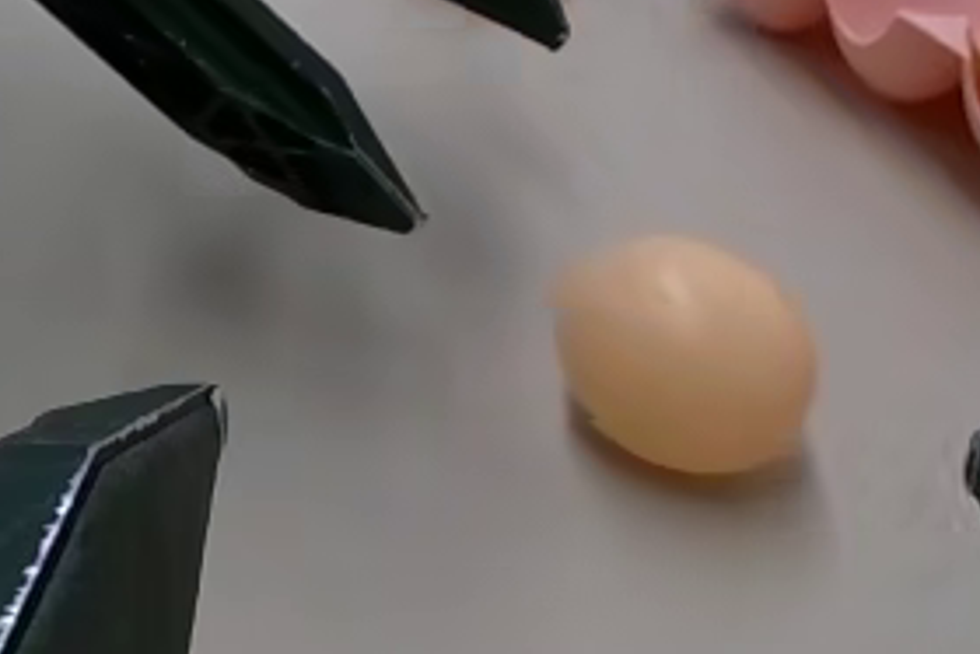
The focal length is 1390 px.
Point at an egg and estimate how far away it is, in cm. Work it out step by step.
Pixel: (691, 354)
Edge pixels: (561, 356), (817, 356)
Apparent size = 817 − 561 = 256 px
True size ≈ 4.6 cm
Distance = focal length × true size / apparent size = 1390 × 4.6 / 256 = 25.0 cm
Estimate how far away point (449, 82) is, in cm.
34.6
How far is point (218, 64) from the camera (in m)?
0.246
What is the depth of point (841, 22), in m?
0.340
